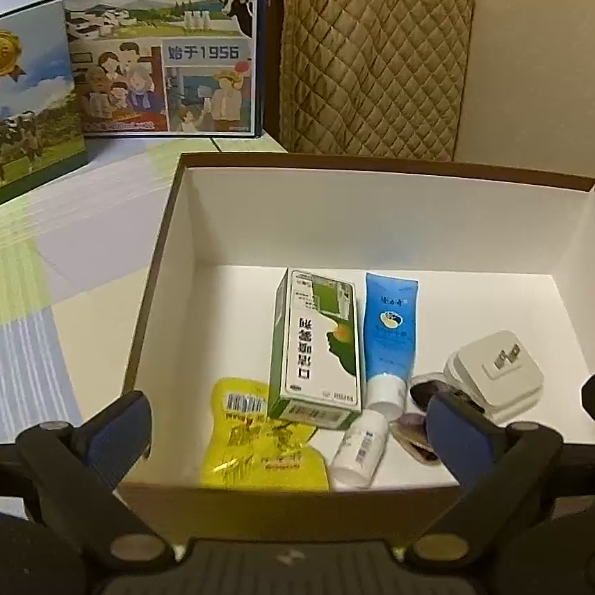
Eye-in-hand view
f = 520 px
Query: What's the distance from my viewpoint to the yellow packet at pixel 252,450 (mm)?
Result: approximately 311 millimetres
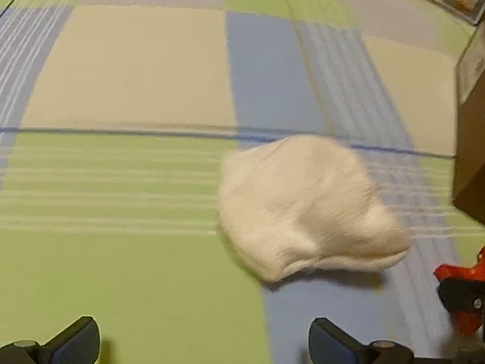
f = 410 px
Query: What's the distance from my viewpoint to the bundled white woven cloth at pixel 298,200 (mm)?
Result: approximately 194 millimetres
